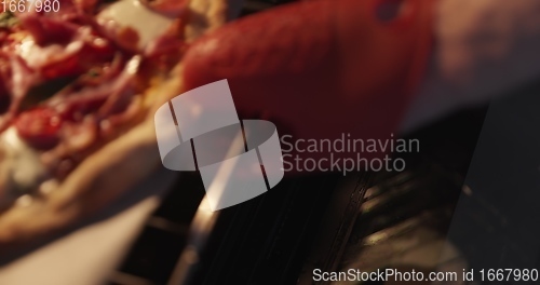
> Tell me if the sliced tomato at (39, 127) is wider than 5 centimeters. True or false?
False
> Camera distance of the sliced tomato at (39, 127)? Give it in centimetres.
I'd say 61.0 centimeters.
